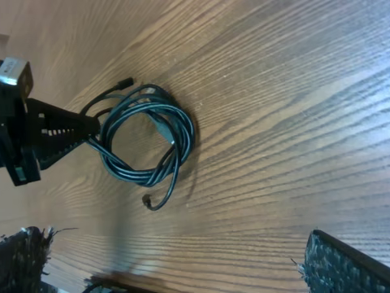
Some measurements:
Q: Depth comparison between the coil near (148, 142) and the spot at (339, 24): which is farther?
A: The coil near (148, 142).
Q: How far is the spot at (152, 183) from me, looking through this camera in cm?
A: 31.3 centimetres.
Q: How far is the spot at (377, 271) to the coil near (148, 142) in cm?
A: 32.7 centimetres.
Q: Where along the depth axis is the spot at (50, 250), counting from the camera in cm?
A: 71.0 centimetres.
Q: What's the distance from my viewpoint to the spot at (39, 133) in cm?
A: 25.5 centimetres.
